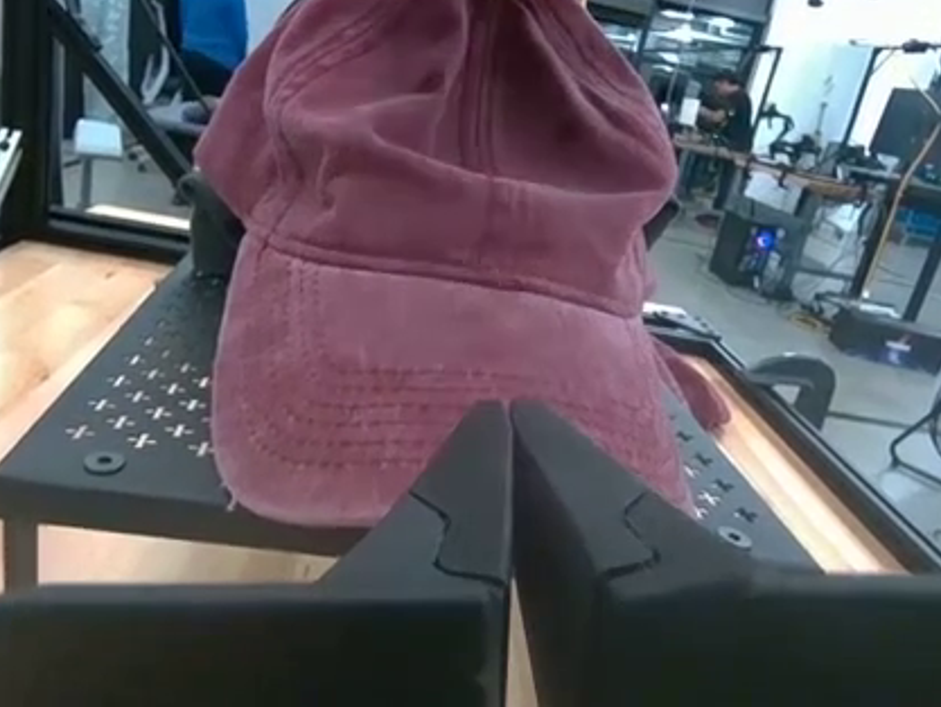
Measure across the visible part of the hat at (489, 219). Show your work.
True size ≈ 13.4 cm
Edges: (245, 235), (659, 208)
Size in the image = √((659 - 245)² + (235 - 208)²) = 415 px
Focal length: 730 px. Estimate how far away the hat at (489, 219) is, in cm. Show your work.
Depth = focal length × true size / size in the image = 730 × 13.4 / 415 = 23.6 cm
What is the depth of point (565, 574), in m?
0.07
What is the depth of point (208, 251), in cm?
32.9
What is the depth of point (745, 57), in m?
5.31
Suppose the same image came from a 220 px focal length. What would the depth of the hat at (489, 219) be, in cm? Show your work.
Depth = focal length × true size / size in the image = 220 × 13.4 / 415 = 7.1 cm
